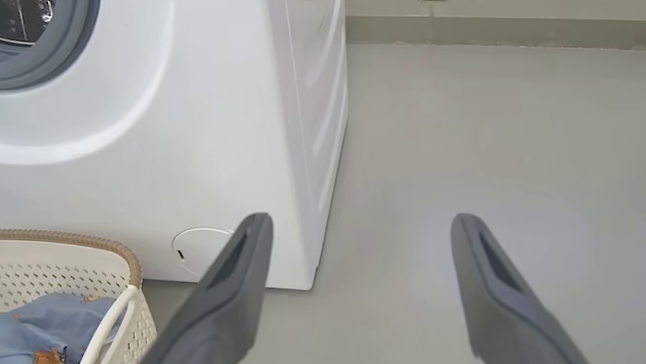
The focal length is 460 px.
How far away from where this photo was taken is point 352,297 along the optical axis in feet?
1.809

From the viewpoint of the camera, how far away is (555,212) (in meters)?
0.620

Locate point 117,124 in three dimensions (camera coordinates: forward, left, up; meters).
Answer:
(0.422, 0.184, 0.052)

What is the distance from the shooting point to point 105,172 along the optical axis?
0.452m

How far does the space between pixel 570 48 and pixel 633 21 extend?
0.127 meters

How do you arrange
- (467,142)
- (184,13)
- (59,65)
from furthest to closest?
(467,142) > (59,65) > (184,13)

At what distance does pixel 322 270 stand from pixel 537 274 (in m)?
0.260

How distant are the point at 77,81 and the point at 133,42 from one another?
0.078 m

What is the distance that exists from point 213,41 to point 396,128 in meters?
0.498

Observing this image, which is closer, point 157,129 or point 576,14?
point 157,129

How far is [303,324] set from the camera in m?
0.532

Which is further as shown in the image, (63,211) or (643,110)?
(643,110)

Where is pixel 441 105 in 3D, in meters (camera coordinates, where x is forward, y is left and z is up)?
(0.831, -0.217, 0.138)

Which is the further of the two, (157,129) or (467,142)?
(467,142)

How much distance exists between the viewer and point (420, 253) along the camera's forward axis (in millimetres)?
589

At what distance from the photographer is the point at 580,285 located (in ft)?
1.753

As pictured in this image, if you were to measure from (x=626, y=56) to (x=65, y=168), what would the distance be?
40.20 inches

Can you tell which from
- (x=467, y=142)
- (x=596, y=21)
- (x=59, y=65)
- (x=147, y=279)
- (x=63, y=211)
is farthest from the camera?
(x=596, y=21)

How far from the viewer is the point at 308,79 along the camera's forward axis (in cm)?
44.9

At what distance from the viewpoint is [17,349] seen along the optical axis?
41.3 centimetres

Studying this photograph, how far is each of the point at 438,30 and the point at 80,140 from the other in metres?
0.785

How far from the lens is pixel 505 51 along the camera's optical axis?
0.966m

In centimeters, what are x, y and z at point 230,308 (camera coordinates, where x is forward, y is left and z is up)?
(7.6, 1.5, -2.0)
